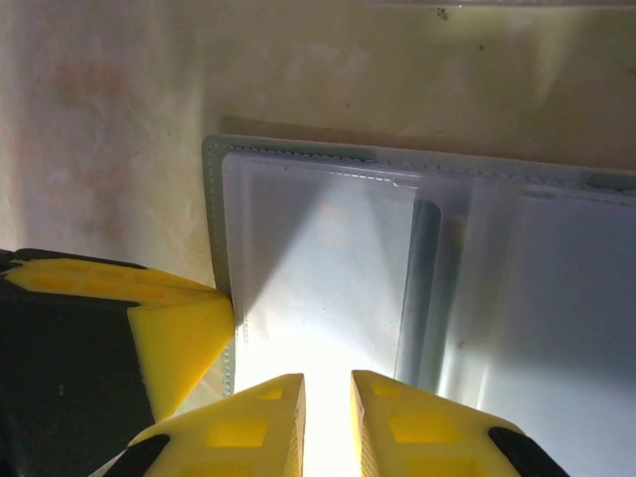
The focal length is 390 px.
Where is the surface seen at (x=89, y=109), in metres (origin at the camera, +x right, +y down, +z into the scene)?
(-0.104, -0.058, 0.172)

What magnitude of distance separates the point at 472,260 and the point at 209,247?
96 millimetres

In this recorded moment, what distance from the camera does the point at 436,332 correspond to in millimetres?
94

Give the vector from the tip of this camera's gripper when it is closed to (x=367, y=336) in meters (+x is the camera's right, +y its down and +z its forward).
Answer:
(0.011, -0.010, 0.014)

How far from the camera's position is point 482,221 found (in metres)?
0.082

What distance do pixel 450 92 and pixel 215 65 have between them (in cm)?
7.6

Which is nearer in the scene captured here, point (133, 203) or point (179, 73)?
point (179, 73)

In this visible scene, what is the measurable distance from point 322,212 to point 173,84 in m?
0.076

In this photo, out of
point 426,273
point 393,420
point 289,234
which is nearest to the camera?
point 393,420

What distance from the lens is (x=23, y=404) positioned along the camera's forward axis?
0.300ft

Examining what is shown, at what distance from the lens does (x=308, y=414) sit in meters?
0.130

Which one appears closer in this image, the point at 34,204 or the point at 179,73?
the point at 179,73

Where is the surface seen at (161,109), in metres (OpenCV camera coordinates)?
(-0.059, -0.048, 0.142)

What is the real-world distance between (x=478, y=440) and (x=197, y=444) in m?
0.045

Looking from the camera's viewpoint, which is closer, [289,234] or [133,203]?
[289,234]

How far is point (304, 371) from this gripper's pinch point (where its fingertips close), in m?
0.033

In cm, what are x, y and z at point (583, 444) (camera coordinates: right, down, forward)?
(5.5, 4.3, 8.0)

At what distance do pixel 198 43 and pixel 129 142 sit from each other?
0.059 meters

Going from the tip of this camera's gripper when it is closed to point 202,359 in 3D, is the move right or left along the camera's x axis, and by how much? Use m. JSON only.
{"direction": "left", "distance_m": 0.038}

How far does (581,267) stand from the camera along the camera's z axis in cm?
7.4

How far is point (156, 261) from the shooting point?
168 millimetres

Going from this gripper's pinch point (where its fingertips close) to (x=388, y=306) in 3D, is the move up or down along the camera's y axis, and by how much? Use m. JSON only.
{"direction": "up", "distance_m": 0.019}

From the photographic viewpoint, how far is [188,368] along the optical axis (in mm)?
113

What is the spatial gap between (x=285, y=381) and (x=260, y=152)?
0.215ft

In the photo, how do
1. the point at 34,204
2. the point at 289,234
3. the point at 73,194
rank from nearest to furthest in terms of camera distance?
the point at 289,234 → the point at 73,194 → the point at 34,204

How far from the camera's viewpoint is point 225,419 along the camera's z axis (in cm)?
7.1

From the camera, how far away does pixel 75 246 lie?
21.6 centimetres
